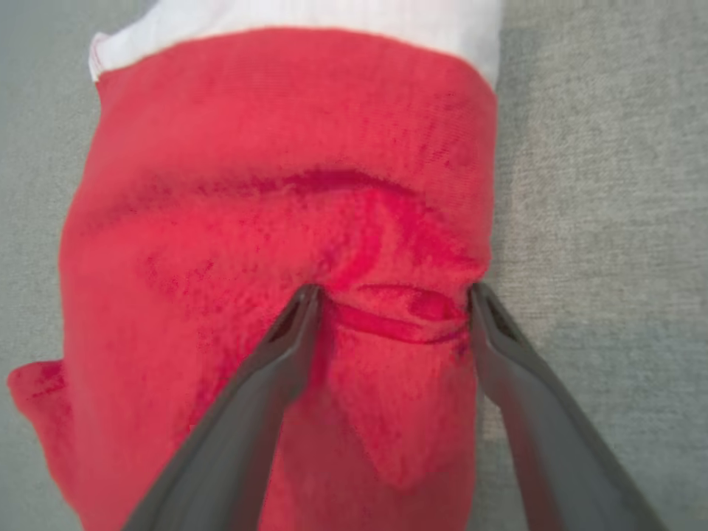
which is deeper point [32, 253] or point [676, 431]
=> point [32, 253]
For the log: distance between point [7, 254] and point [703, 97]? A rough figure will do.
=> 35 cm
How far does point [7, 254] lie from the point of view of this shot? A rough figure will do.
=> 24 cm
Point [602, 228] closer than 14 cm to the lens? Write 1 for yes and 0 for no.
=> 1
For this photo, is point [703, 97] or point [21, 338] closer to the camera?
=> point [703, 97]
please estimate depth for point [93, 117]
A rough figure will do.
=> 21 cm
